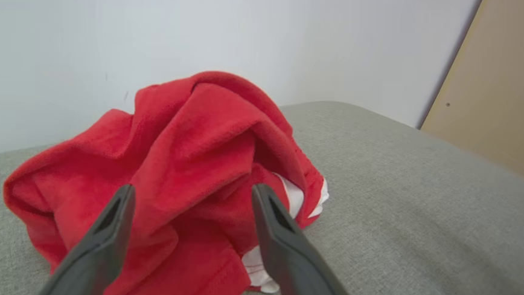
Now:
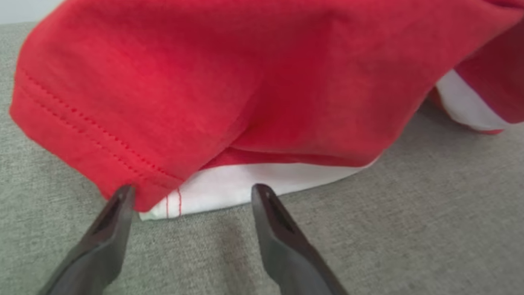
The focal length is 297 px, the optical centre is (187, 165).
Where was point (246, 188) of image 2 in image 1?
out of view
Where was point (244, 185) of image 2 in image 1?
out of view
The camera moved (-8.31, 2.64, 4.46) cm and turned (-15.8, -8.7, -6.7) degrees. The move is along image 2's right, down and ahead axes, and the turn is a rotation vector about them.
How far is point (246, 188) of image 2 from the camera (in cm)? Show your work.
Match in image 1: out of view, so can't triangulate
Depth ~ 12.6 cm
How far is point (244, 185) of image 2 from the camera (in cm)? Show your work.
Match in image 1: out of view, so can't triangulate
Depth ~ 12.6 cm
